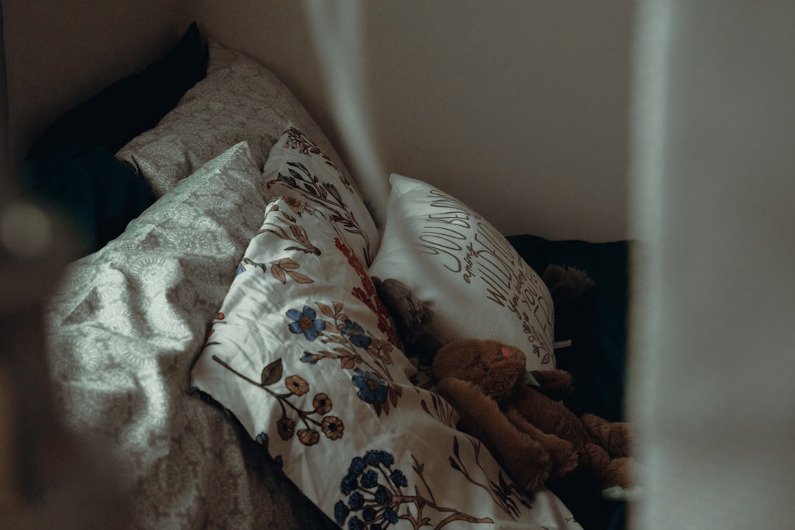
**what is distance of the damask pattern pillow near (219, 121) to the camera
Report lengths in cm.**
Close to 196.3 cm.

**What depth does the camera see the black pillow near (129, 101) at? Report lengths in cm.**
About 189.6 cm from the camera.

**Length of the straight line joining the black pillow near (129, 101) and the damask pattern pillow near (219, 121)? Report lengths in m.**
It's about 0.183 m.

